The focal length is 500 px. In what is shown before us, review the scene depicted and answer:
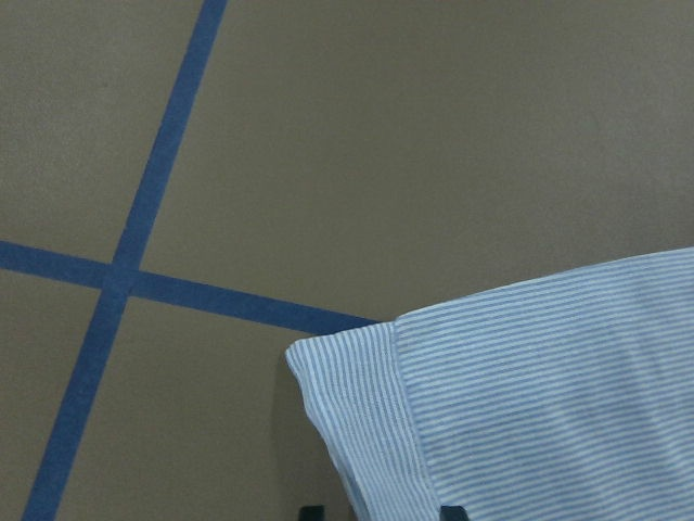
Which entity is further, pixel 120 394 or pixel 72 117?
pixel 72 117

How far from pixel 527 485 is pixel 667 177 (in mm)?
153

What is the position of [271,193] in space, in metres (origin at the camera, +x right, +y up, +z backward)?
(-0.031, 0.028, -0.203)

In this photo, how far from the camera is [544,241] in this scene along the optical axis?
8.33 inches

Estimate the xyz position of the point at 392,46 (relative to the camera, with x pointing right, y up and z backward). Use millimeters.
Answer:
(20, 100, -232)

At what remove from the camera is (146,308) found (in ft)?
0.601

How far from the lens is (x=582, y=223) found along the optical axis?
0.217 metres

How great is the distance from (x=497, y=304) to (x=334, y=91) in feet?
0.374

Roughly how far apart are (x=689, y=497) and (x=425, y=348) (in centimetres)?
11.1

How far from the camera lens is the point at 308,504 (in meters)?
0.171

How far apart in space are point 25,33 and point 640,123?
276 mm

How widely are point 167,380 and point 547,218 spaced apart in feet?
0.539

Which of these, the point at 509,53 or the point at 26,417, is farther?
the point at 509,53

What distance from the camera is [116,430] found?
170 millimetres

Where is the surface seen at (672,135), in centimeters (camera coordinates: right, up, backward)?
(15.4, 6.1, -23.7)

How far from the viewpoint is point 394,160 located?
21.4 centimetres

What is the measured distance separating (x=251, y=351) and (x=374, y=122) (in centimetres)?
11.0

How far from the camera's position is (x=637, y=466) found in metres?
0.186

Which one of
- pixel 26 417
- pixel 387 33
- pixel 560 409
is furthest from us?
pixel 387 33

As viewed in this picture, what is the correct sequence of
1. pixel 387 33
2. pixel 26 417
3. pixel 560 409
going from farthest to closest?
1. pixel 387 33
2. pixel 560 409
3. pixel 26 417

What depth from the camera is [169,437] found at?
0.562ft

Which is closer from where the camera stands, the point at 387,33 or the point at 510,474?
the point at 510,474

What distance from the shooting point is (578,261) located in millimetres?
211
